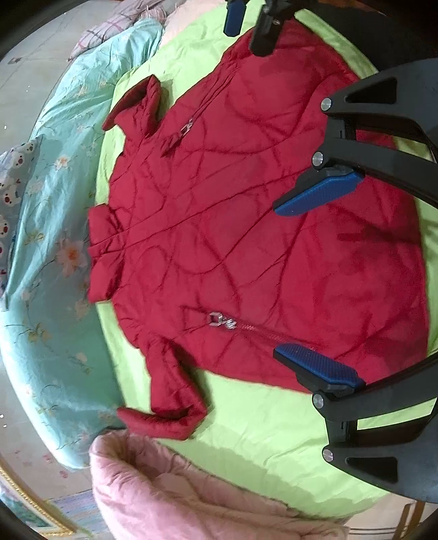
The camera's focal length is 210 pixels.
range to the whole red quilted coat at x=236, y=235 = 24 centimetres
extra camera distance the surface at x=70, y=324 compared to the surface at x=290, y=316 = 24 centimetres
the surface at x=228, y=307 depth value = 26 centimetres
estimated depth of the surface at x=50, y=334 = 40 centimetres
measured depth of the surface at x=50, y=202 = 42 centimetres
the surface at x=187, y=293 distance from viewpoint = 30 centimetres
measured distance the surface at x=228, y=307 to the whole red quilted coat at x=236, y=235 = 9 centimetres
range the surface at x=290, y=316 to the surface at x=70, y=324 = 54 centimetres
